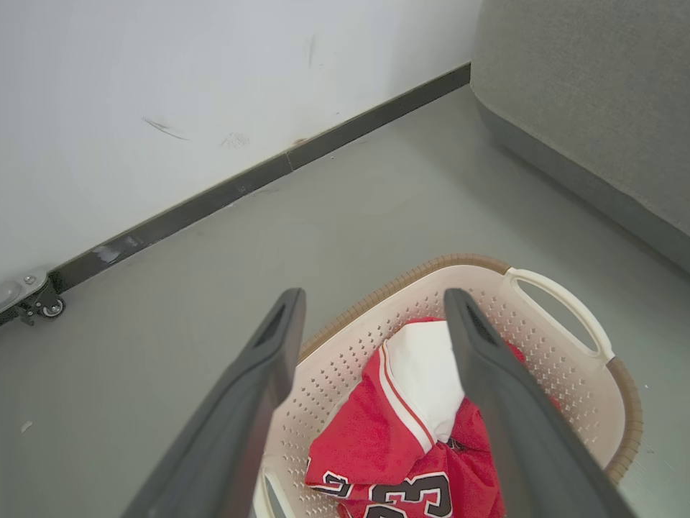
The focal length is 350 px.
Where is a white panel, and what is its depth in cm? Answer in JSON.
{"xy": [425, 375], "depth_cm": 34.9}
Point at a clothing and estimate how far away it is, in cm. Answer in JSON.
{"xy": [382, 432], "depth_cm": 33.3}
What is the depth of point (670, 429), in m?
0.401
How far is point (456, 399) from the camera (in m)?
0.346
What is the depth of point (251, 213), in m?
0.663
